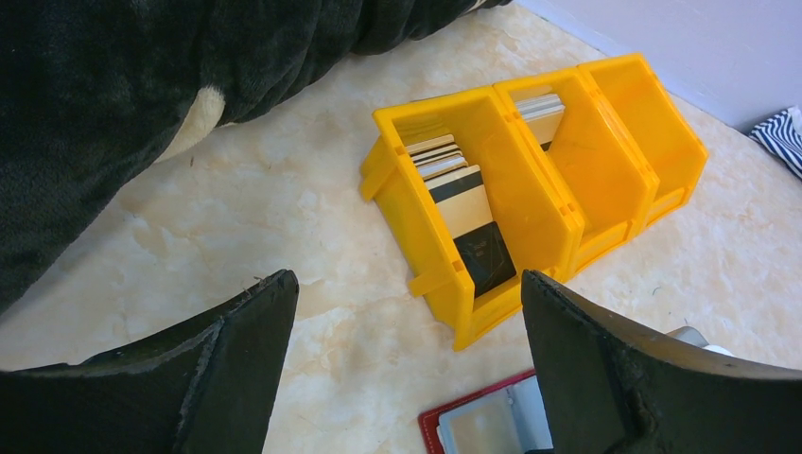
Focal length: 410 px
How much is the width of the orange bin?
It measures about 0.191 m.
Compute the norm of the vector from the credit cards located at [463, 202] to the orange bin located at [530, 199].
I'd say 0.055 m.
